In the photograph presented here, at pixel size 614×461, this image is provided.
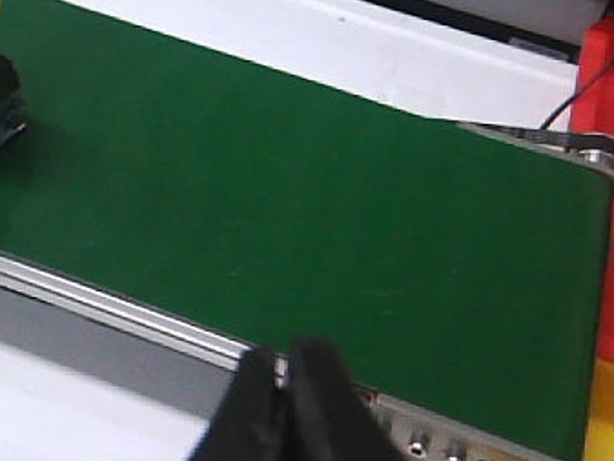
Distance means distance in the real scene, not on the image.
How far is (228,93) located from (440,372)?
0.16 m

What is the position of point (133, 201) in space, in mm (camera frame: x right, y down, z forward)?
(-72, -12, 372)

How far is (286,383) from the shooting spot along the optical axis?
4.05 inches

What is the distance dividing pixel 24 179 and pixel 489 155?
0.21 m

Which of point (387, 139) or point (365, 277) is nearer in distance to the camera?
point (365, 277)

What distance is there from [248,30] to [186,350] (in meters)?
0.27

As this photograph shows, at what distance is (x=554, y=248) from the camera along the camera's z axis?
1.264ft

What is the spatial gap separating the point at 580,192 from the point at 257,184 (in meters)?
0.14

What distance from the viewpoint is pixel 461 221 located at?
15.29 inches

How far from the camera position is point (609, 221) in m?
0.40

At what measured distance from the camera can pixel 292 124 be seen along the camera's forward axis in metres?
0.41

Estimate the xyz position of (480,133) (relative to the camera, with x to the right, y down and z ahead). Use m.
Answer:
(0.081, -0.045, 0.422)

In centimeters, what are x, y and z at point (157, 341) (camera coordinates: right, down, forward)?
(-5.8, 4.3, 35.1)

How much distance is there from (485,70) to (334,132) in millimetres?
185

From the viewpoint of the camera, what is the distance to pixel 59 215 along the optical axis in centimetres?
36.2

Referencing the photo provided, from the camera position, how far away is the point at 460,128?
42.3 cm

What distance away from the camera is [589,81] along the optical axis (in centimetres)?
51.5

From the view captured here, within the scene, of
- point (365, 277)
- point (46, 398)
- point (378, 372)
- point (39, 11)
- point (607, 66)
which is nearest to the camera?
point (378, 372)

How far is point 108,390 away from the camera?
39.6 centimetres

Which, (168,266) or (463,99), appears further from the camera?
(463,99)

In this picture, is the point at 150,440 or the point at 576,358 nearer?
the point at 576,358

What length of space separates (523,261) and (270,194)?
0.11 m

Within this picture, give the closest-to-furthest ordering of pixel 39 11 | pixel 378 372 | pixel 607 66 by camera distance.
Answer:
1. pixel 378 372
2. pixel 39 11
3. pixel 607 66
